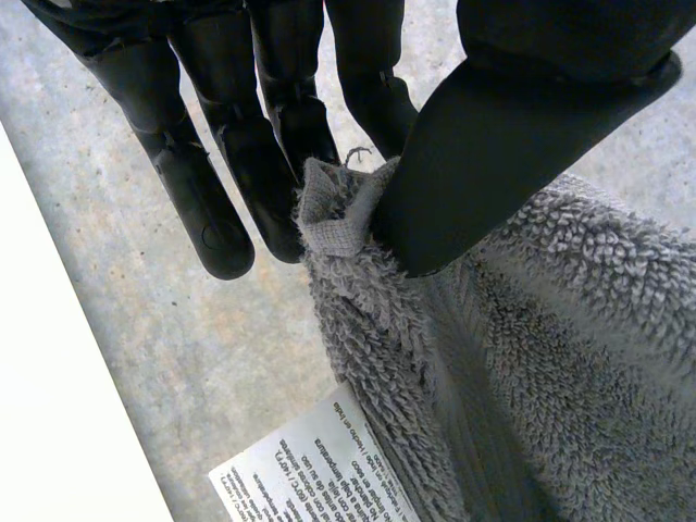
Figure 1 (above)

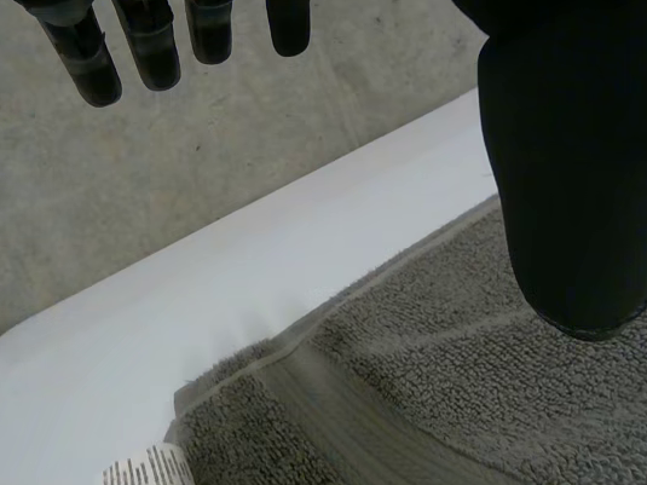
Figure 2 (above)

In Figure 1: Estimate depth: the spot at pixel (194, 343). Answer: 63.1 centimetres
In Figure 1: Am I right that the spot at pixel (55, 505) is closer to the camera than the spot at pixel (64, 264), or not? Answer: yes
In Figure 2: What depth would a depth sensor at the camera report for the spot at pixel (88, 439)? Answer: 33.5 centimetres
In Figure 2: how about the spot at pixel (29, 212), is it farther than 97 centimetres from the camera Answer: no
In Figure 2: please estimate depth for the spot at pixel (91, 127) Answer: 57.9 centimetres
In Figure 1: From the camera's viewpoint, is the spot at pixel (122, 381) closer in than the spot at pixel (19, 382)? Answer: no
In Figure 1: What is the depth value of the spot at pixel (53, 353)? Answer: 57.2 centimetres
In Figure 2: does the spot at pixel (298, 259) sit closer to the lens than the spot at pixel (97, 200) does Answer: yes
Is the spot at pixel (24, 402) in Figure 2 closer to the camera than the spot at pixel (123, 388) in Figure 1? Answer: yes
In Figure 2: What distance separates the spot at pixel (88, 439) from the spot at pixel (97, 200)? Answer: 35.5 centimetres
